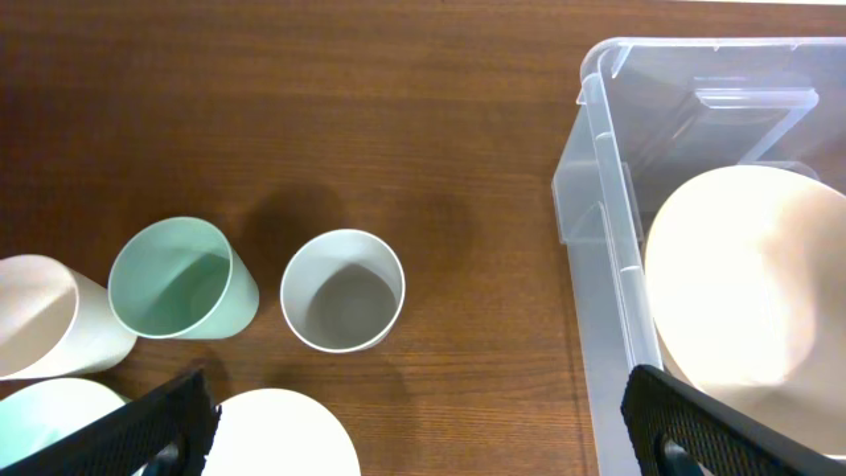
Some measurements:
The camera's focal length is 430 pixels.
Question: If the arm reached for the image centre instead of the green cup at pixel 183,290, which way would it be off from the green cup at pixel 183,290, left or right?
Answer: right

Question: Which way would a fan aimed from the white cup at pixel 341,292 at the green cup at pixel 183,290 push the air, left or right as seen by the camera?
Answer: left

